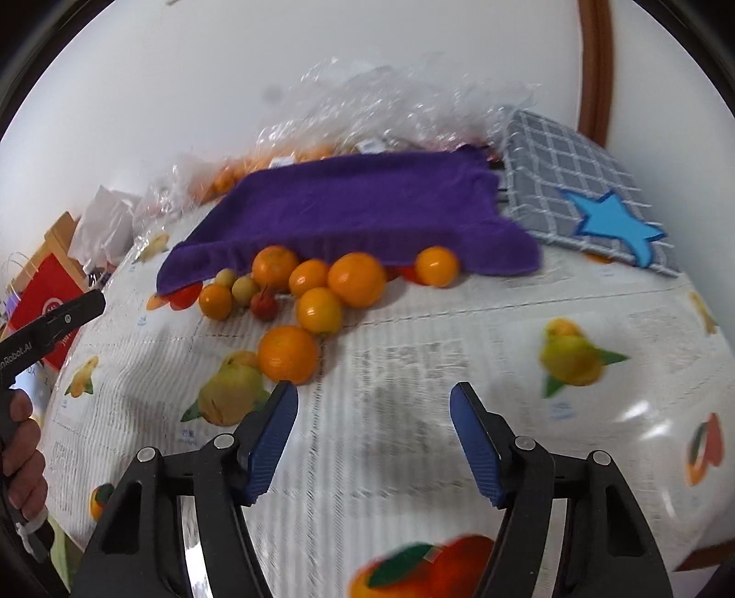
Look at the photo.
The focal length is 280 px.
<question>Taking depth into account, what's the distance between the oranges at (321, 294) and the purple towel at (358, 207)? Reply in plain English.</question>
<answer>The distance is about 0.17 m.</answer>
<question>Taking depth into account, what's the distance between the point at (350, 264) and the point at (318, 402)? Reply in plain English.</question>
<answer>The distance is about 0.10 m.</answer>
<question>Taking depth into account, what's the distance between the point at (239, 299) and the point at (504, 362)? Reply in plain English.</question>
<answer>The distance is about 0.21 m.</answer>
